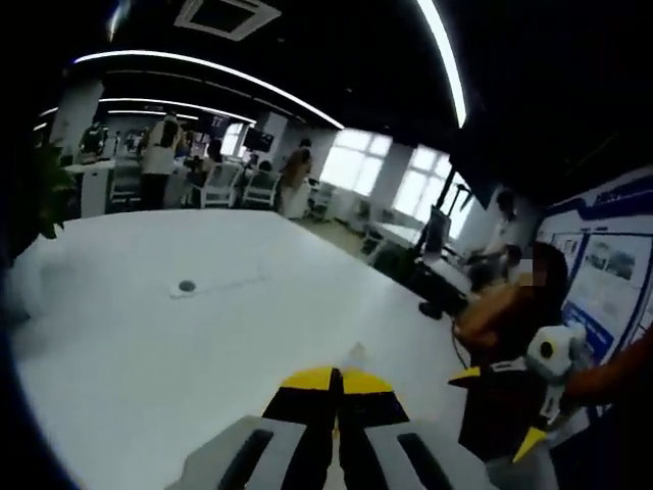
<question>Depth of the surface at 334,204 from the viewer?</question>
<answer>484.0 centimeters.</answer>
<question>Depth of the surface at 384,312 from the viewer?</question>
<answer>59.4 centimeters.</answer>
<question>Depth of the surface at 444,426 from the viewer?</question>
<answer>27.6 centimeters.</answer>
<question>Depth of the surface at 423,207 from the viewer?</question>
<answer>427.5 centimeters.</answer>
